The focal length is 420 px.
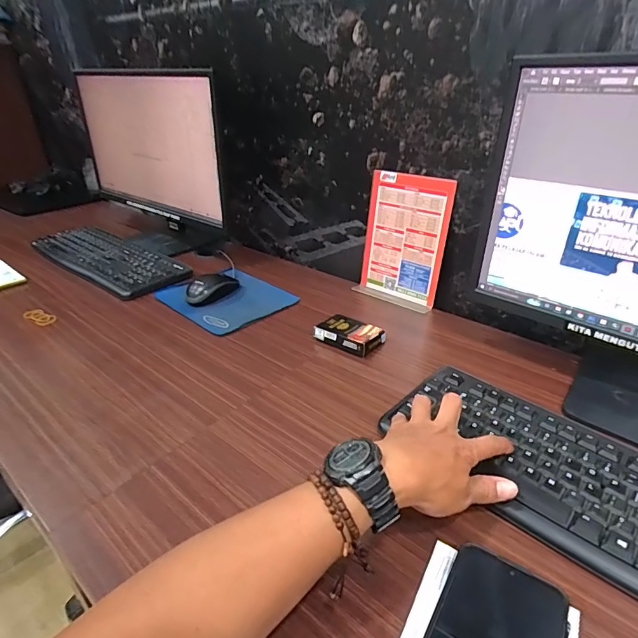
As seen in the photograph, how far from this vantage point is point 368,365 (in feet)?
1.980

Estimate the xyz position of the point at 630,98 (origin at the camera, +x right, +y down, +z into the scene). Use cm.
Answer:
(30.3, -21.5, 41.3)

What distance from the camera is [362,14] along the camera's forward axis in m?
0.657

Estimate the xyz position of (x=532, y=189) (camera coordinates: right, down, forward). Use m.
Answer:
(0.250, -0.153, 0.499)

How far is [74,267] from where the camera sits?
0.872m

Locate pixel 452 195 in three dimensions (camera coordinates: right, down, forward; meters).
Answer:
(0.210, -0.194, 0.666)

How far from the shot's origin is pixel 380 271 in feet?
2.574

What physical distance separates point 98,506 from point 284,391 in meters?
0.233

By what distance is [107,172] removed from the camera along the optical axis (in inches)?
42.91

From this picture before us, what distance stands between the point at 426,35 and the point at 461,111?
0.117 m

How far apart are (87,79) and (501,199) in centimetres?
100.9

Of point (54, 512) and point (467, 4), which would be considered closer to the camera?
point (54, 512)

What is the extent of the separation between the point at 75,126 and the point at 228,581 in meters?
1.775

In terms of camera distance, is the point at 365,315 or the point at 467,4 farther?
the point at 365,315

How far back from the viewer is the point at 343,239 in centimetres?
85.3

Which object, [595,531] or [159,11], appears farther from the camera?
[159,11]

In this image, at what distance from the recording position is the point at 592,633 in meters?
0.302

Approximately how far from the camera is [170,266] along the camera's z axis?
0.873 meters

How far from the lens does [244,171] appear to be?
963 mm

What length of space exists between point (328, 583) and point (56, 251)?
0.935 metres

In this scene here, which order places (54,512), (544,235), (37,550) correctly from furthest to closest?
(37,550), (544,235), (54,512)

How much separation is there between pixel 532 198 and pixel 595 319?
0.524 feet

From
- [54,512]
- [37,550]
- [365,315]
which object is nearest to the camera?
[54,512]
